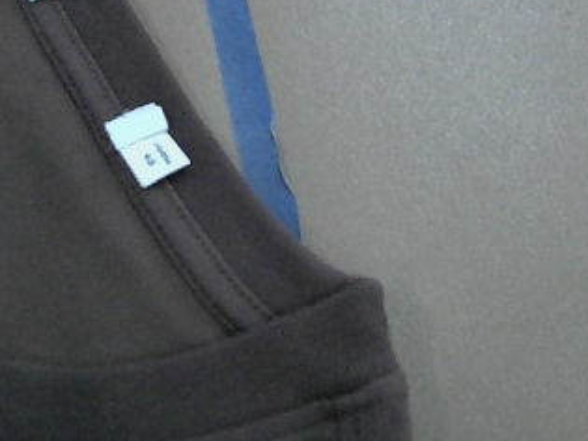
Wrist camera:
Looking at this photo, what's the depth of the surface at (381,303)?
17.8 centimeters
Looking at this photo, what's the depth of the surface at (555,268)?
18.4 centimeters
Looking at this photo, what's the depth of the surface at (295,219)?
19.0 centimeters
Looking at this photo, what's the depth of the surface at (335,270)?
18.2 centimeters
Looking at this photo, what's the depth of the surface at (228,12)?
21.0 centimeters
